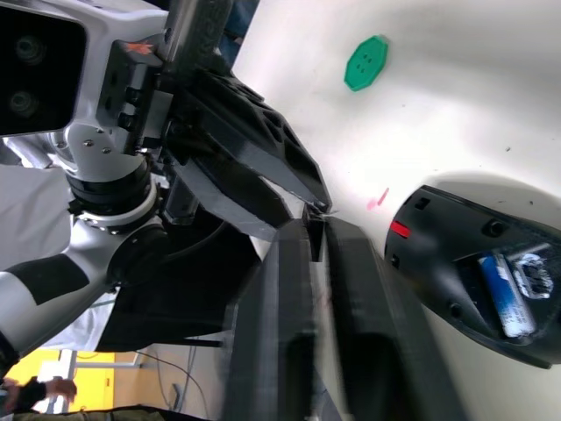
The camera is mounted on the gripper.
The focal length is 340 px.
(1) distance from camera to the round green disc near (367, 63)? Tell me briefly.
Solution: Approximately 29.6 cm.
(2) Is pixel (391, 190) more in the foreground than pixel (118, 147)?
Solution: No
(3) How do pixel (115, 74) and pixel (451, 130) compare, which is closer to the camera? Answer in a sentence.
Solution: Pixel (115, 74) is closer to the camera.
(4) For this image, determine the depth of pixel (523, 315). Answer in a sentence.
Solution: It's roughly 14.6 cm from the lens.
(5) Which of pixel (316, 193) and pixel (439, 19) is at the front, depth-wise? Tell me briefly.
Solution: Pixel (316, 193), I think.
(6) I'd like to know the distance between the round green disc near (367, 63) and pixel (118, 147). Tell me briefly.
Solution: Around 23.6 cm.
